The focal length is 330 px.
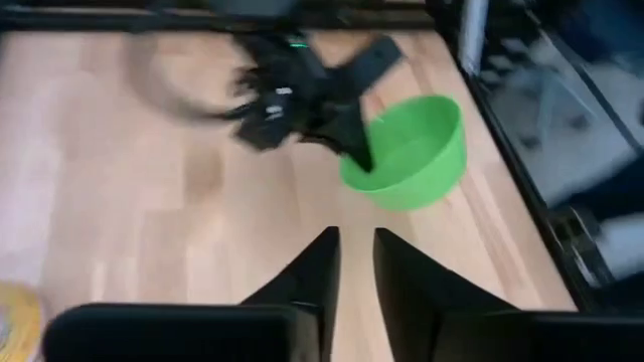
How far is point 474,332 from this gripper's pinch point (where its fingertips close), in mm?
63

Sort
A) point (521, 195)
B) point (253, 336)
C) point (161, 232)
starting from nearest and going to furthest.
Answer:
point (253, 336) → point (161, 232) → point (521, 195)

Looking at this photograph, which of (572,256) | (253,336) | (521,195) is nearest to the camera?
(253,336)

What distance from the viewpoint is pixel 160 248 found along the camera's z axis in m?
0.37

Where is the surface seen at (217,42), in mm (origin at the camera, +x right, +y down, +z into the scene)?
(-175, -231, 529)

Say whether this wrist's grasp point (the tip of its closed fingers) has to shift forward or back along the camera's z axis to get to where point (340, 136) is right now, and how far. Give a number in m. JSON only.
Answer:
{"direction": "forward", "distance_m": 0.206}

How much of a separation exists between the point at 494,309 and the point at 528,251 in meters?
0.46

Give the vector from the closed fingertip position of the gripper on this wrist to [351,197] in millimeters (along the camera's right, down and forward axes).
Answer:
(26, -1, 326)

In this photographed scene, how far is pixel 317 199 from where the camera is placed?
42.6cm

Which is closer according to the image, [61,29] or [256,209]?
[256,209]

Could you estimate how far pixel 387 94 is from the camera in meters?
0.54

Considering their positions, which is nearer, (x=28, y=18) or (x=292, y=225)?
(x=292, y=225)

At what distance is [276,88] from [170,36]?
14.01 inches

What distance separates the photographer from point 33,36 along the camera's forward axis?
0.47 m

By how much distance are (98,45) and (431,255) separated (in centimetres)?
56.9

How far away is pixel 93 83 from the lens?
45.4cm

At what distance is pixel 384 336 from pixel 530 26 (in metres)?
0.69

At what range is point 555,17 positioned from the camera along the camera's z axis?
66.5cm

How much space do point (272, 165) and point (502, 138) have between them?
0.37 m

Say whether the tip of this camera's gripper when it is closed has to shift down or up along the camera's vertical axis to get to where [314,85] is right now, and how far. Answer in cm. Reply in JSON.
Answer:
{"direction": "up", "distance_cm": 10.5}

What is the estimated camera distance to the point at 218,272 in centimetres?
36.5

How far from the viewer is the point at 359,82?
0.833 feet

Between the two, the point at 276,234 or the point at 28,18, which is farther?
the point at 28,18

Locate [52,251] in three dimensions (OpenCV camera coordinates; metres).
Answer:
(-0.293, 0.073, 0.347)

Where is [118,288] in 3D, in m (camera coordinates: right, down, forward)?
(-0.219, 0.110, 0.342)

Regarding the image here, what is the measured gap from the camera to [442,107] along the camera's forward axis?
31.1 centimetres

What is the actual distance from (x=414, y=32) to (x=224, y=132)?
41.7 centimetres
